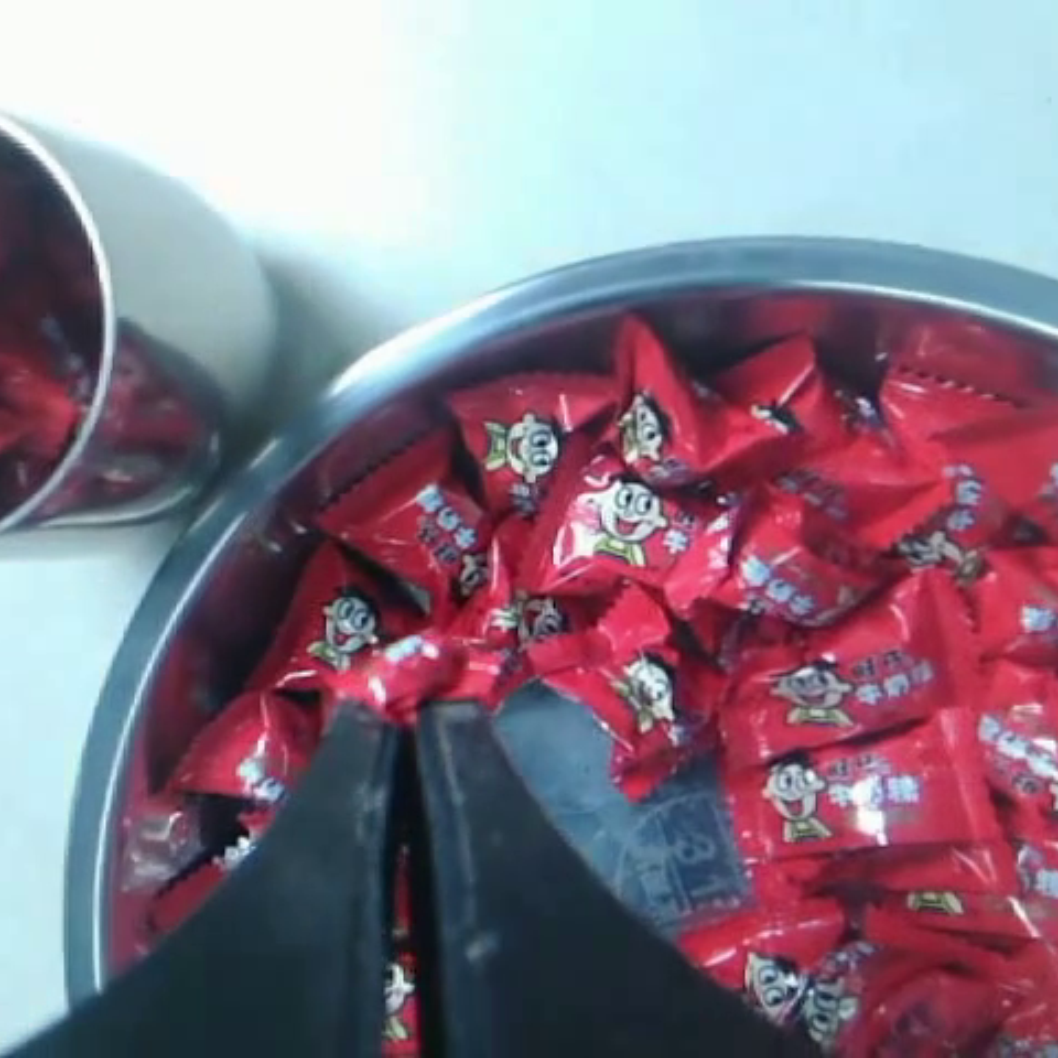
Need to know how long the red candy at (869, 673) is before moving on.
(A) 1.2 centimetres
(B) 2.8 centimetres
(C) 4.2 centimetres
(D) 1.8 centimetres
C
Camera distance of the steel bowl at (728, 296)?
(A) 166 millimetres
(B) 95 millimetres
A
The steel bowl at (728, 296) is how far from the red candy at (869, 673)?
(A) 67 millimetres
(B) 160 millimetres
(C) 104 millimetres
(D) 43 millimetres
A
